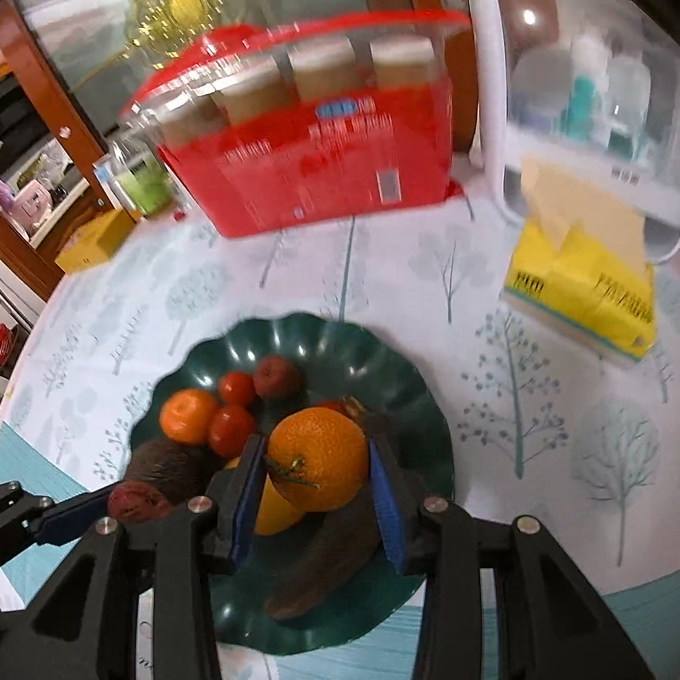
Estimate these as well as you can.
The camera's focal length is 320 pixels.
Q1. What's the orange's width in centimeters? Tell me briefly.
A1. Around 3.8 centimeters across.

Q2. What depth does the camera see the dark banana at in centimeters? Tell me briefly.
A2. Maybe 14.5 centimeters.

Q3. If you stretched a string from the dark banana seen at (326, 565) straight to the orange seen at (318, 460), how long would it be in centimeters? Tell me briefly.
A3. Close to 8.4 centimeters.

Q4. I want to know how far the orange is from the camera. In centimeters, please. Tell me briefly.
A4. Maybe 10.8 centimeters.

